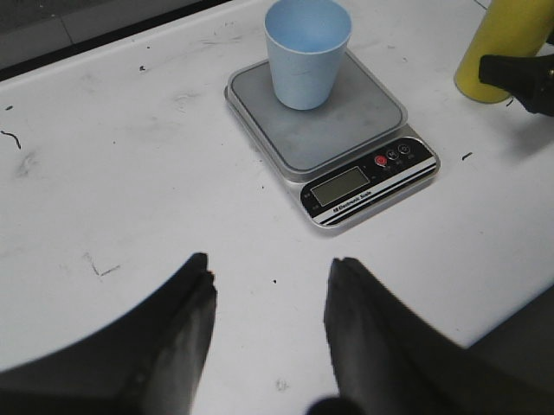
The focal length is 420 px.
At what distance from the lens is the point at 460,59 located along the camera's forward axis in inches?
20.38

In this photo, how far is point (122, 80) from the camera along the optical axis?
48.8cm

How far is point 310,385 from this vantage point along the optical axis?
32.6cm

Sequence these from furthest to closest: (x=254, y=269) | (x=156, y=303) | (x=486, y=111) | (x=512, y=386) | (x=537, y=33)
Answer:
(x=486, y=111), (x=537, y=33), (x=254, y=269), (x=156, y=303), (x=512, y=386)

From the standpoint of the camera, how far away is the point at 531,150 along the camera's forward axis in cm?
44.8

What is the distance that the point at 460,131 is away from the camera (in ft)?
1.51

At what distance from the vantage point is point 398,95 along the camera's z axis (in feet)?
1.59

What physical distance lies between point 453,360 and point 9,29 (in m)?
0.52

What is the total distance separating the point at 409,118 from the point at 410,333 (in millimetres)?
418

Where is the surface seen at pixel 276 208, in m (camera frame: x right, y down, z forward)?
(-0.001, 0.020, 0.404)

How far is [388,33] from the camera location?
0.54 metres

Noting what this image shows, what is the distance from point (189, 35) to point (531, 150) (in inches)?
16.26

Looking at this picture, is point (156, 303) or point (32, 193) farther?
point (32, 193)

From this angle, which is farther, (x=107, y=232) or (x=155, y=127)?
(x=155, y=127)

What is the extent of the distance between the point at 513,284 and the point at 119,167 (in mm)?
382

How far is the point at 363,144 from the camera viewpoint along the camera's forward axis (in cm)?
40.4

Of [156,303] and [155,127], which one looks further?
[155,127]

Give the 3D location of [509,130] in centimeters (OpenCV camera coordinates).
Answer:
(25.0, -6.2, 46.1)

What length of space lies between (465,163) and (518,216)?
71 millimetres

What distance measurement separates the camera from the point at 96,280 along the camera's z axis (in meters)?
0.37

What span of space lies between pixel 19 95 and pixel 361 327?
0.50 m

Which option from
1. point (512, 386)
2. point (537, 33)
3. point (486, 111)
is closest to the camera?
point (512, 386)

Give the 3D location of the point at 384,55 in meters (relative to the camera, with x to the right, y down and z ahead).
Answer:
(0.130, -0.161, 0.519)
